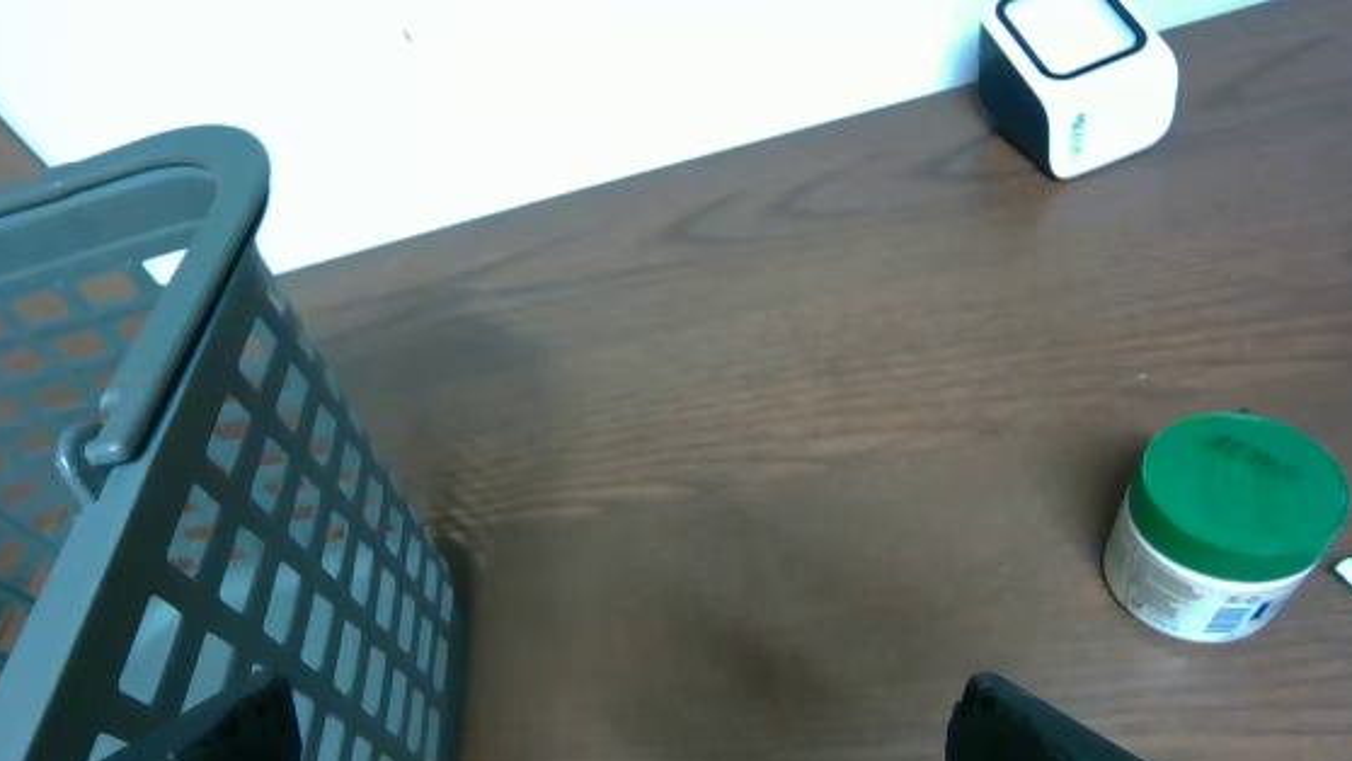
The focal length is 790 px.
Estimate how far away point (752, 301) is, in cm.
56.2
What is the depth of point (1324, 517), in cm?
28.3
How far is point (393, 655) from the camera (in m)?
0.344
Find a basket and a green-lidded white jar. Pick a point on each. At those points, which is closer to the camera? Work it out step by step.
Basket: at (112, 471), depth ≈ 18.9 cm
Green-lidded white jar: at (1232, 517), depth ≈ 29.4 cm
Compare the depths: 18.9 < 29.4
Answer: basket
